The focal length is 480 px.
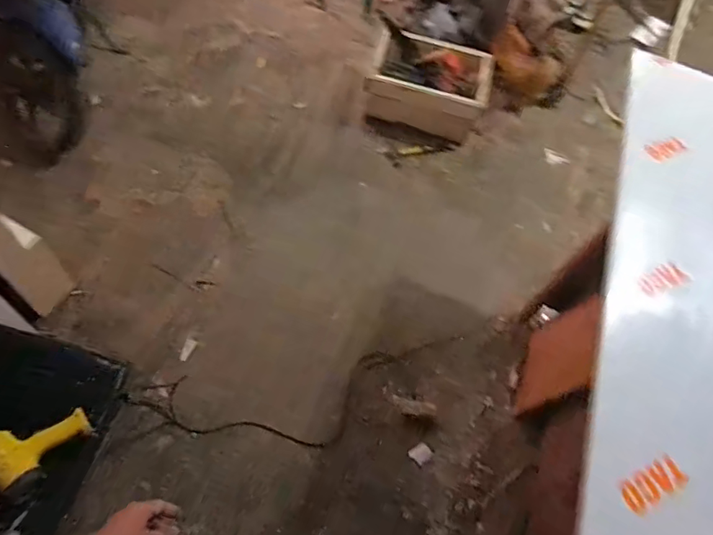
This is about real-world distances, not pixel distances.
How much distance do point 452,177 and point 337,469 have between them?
1.343 meters

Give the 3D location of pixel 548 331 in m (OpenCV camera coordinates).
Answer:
(0.665, 0.220, 1.680)

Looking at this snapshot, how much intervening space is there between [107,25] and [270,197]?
41.93 inches

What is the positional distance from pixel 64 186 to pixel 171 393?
76.9cm

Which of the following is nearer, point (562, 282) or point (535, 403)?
point (535, 403)

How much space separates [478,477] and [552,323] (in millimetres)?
581

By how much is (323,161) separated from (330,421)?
3.808 ft

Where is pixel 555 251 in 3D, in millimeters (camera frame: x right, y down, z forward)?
(897, -71, 2195)

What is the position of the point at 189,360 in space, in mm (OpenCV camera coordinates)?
(-557, 312, 1609)

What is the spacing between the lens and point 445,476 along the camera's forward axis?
58.62 inches

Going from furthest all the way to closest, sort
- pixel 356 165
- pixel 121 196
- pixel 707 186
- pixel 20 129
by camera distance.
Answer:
pixel 356 165, pixel 121 196, pixel 20 129, pixel 707 186

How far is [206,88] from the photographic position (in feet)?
7.301

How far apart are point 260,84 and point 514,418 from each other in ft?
6.236

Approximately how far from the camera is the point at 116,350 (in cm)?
157.9

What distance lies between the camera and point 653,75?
1.347 m

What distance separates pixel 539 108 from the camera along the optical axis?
255.6 centimetres

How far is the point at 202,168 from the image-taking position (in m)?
1.879

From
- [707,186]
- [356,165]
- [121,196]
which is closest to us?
[707,186]

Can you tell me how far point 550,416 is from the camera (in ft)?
4.891

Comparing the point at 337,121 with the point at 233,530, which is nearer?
the point at 233,530

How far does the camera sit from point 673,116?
1.316 metres

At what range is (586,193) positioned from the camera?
2.149 m
